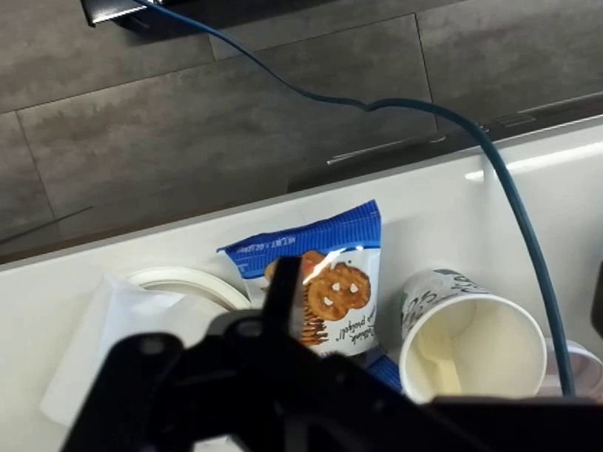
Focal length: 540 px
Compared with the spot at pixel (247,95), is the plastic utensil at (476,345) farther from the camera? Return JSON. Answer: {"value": false}
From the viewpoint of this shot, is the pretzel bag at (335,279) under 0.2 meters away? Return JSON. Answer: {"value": false}
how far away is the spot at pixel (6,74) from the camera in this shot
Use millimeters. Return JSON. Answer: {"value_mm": 1395}
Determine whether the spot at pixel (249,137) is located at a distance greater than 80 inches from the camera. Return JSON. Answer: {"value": false}
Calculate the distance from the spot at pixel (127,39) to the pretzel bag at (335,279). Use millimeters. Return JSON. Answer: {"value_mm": 1189}
